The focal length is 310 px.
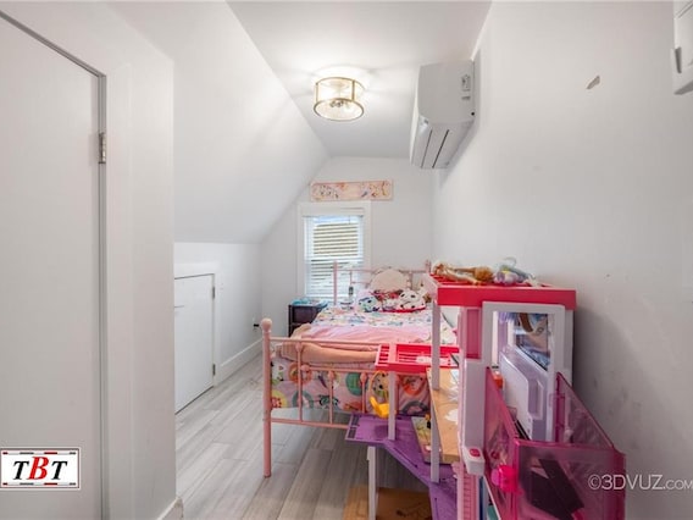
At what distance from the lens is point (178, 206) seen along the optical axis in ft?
7.04

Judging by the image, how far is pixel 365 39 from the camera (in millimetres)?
1638

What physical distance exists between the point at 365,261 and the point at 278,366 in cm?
224

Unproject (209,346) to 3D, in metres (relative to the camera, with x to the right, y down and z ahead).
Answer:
(-1.26, 0.79, 2.86)

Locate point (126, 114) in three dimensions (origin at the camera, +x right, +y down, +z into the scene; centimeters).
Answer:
(-82, -54, 115)

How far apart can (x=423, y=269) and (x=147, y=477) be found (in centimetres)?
313

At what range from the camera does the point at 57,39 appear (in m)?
0.92

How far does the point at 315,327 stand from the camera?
2.42 metres

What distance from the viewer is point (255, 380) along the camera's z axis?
10.2 ft

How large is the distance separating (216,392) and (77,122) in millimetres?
2461

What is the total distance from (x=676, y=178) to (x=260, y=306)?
13.1ft

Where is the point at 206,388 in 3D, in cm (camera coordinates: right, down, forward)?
(-127, 117, 282)

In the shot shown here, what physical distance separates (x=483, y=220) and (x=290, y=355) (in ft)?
4.12

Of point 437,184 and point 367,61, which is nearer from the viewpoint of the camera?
point 367,61

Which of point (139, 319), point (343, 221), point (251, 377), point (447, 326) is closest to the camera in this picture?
point (139, 319)

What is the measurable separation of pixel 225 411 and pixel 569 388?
8.25 ft

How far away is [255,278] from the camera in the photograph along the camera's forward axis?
396cm

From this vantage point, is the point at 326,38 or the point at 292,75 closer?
the point at 326,38

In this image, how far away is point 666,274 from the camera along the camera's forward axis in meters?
0.53

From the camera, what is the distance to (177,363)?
244 centimetres

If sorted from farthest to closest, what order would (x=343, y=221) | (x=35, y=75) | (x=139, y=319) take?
(x=343, y=221), (x=139, y=319), (x=35, y=75)

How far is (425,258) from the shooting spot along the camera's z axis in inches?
149

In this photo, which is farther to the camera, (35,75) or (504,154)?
(504,154)
